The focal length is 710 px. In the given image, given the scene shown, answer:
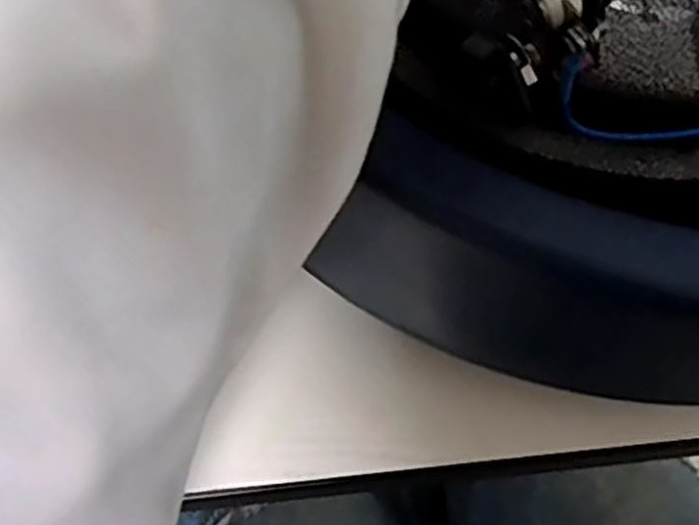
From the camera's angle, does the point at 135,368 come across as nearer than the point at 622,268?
Yes

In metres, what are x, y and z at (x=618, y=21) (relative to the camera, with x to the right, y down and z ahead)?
(0.071, -0.064, 0.196)

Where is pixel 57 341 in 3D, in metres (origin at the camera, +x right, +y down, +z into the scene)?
(-0.030, 0.008, 0.069)

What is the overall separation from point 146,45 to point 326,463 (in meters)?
0.16

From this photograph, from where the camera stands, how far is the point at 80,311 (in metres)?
0.07

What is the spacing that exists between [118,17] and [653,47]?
0.552 feet

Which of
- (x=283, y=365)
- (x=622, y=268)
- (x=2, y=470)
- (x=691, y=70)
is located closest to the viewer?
(x=2, y=470)

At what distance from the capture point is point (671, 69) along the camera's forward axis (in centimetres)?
19.5

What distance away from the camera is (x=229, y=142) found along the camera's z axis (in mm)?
81

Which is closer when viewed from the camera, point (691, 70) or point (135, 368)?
point (135, 368)

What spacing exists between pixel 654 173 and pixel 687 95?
0.107 feet

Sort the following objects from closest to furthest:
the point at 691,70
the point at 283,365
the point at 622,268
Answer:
1. the point at 622,268
2. the point at 691,70
3. the point at 283,365

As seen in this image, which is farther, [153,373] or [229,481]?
[229,481]

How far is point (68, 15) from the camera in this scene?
0.07 meters

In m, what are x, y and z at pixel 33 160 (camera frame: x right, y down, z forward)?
(-0.030, -0.010, 0.065)

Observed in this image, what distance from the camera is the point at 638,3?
19.5cm

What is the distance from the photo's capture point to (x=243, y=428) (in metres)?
0.21

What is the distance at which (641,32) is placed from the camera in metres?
0.20

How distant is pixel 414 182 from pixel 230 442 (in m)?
0.10

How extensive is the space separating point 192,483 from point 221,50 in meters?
0.15

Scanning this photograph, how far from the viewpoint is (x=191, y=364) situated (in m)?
0.09

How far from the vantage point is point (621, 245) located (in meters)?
0.14
